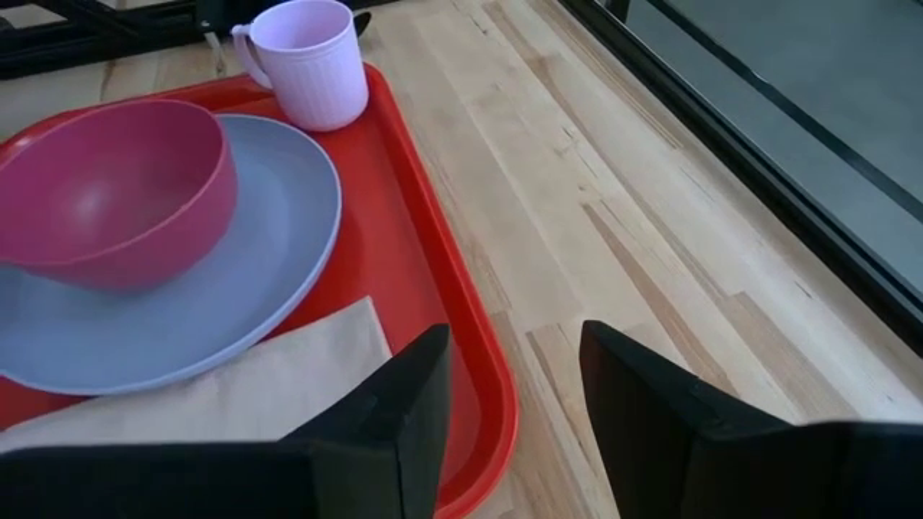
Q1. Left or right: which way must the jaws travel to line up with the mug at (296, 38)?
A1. Going by the photo, left.

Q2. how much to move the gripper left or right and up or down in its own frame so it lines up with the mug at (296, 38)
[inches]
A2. Move 6.7 inches left and 3.8 inches up.

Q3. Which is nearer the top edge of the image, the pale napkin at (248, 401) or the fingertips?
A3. The fingertips are nearer the top of the image than the pale napkin at (248, 401).

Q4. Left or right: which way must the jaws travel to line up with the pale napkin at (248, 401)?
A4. Going by the photo, left.

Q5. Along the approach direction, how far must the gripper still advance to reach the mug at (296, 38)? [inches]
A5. Around 14.5 inches to go.

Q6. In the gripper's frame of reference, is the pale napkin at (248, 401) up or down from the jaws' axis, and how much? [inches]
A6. You'd move 5.0 inches down.

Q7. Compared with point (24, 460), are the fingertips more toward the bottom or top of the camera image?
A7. The fingertips are nearer the top of the camera image than point (24, 460).

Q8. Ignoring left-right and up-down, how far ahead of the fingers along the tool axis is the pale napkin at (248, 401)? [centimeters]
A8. 14.3 centimeters ahead.

